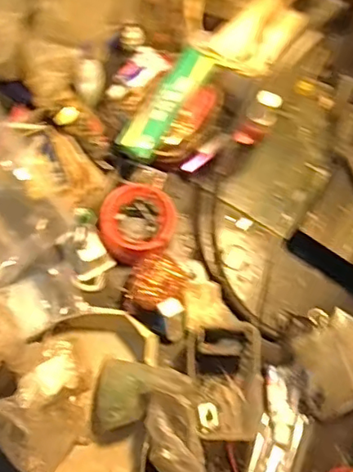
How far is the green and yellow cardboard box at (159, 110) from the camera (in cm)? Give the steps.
Edge pixels: (202, 50), (128, 155)
True size: about 14.5 cm
Size in the image = sqrt((202 - 128)^2 + (155 - 50)^2) = 128 px
Focal length: about 570 px
Depth = focal length * true size / size in the image = 570 * 14.5 / 128 = 64.6 cm
